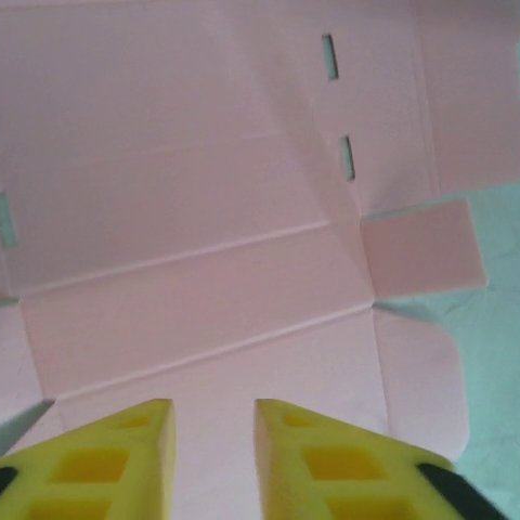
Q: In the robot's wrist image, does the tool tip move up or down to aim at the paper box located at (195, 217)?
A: Up
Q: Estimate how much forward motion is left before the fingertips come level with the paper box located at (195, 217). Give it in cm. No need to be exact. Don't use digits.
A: Ten centimetres
